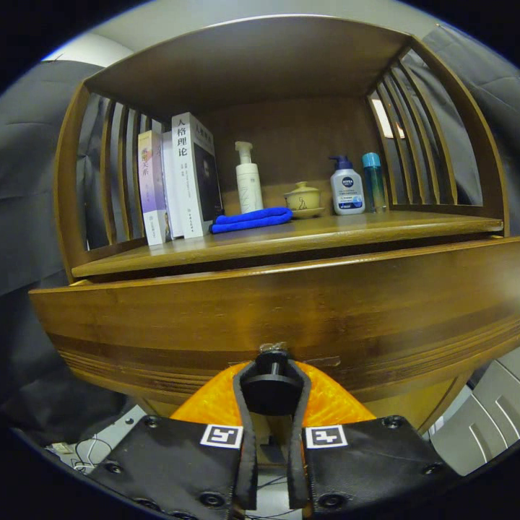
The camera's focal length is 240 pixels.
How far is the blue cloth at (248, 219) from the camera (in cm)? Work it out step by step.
Physical span ~ 13.4 cm
Edge pixels: (211, 225), (291, 213)
Apparent span = sqrt((291 - 211)**2 + (225 - 213)**2) = 81 px
Distance = focal length * physical span / apparent span = 240 * 13.4 / 81 = 39.7 cm
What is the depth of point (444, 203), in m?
0.295
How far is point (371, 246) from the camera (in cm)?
19.8
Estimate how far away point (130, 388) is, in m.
0.166
